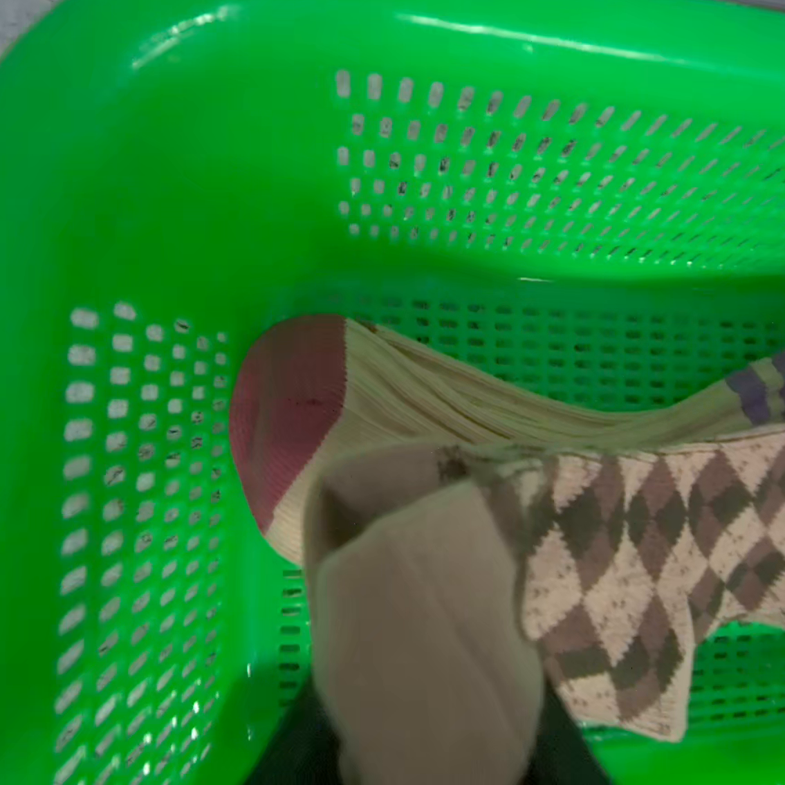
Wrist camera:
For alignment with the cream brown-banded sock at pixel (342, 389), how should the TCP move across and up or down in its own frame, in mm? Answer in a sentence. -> Go 22 mm to the left and 25 mm up.
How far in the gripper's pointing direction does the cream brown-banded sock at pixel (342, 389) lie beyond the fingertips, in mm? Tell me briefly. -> Estimated 56 mm.
